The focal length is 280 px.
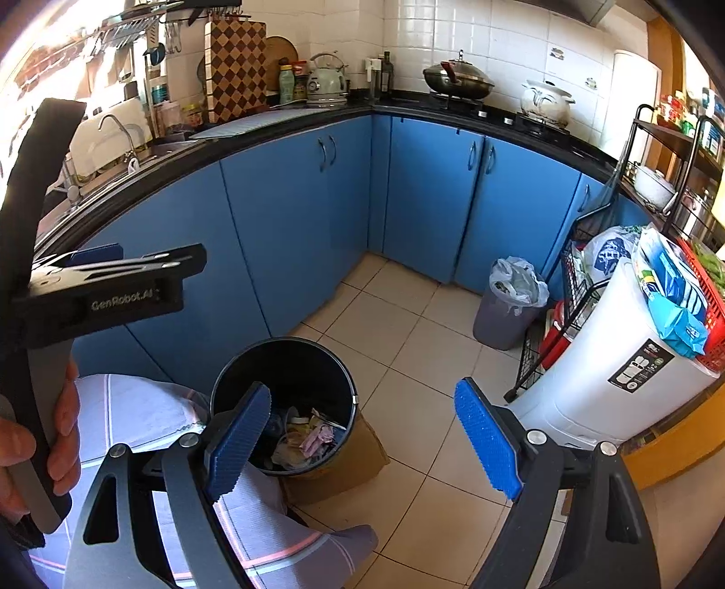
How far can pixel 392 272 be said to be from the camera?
138.9cm

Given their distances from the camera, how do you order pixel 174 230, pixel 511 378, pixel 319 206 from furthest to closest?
pixel 511 378 → pixel 319 206 → pixel 174 230

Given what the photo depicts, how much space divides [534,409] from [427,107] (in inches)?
45.78

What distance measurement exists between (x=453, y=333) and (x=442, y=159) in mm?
710

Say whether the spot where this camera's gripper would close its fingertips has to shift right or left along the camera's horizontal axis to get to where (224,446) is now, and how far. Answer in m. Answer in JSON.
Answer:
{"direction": "left", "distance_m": 0.044}

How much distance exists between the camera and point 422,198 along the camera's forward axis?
1.082m

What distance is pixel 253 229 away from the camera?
2.311 feet

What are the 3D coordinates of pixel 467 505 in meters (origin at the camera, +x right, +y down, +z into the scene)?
(0.324, 0.612, 0.658)

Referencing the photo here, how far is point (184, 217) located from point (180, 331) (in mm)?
290

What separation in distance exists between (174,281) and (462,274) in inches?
49.88

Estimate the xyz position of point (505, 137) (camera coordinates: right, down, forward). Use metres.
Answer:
(0.500, -0.597, 0.747)

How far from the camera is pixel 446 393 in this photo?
3.094 ft

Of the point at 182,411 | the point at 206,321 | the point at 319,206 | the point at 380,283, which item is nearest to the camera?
the point at 182,411

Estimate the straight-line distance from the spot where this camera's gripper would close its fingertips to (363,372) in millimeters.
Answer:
894

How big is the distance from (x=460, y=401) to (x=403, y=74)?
1697mm

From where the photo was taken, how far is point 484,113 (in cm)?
83.2

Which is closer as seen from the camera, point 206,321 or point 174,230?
point 174,230

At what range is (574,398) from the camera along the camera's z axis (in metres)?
0.453

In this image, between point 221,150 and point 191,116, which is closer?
point 221,150

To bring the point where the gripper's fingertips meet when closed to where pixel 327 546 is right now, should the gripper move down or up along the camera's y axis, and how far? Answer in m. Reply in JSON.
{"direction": "down", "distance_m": 0.243}

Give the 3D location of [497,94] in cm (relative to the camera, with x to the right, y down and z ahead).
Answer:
(68.9, -108.6, 98.5)

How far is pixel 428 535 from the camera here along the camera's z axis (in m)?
0.598

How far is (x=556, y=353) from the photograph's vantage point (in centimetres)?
68.4

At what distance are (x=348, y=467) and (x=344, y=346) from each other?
1.867ft

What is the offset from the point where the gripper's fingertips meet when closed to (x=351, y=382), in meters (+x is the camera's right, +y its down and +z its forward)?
(-0.017, 0.070, 0.260)

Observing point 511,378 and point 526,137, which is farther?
point 511,378

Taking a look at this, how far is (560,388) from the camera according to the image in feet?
1.667
